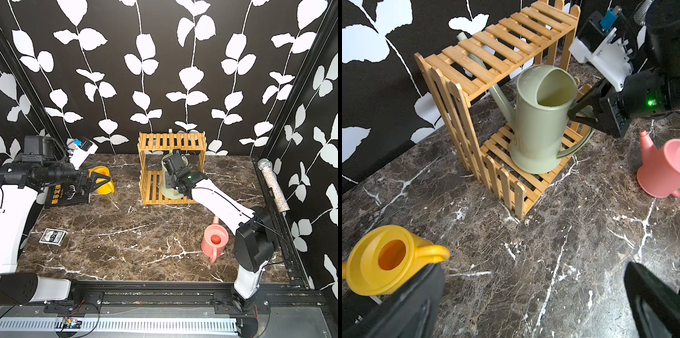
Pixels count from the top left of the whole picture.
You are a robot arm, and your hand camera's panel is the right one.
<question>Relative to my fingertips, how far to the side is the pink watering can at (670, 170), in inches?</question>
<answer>About 12.1 inches right, I think.</answer>
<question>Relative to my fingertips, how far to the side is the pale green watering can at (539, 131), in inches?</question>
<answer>About 0.5 inches right, I think.</answer>
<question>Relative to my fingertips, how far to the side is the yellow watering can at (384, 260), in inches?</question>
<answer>About 9.3 inches left, I think.</answer>
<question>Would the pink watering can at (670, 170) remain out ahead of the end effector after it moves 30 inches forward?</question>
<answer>no</answer>
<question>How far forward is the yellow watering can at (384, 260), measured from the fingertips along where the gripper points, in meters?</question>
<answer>About 0.140 meters.</answer>
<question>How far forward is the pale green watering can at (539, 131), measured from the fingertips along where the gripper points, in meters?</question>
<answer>Roughly 0.290 meters.</answer>
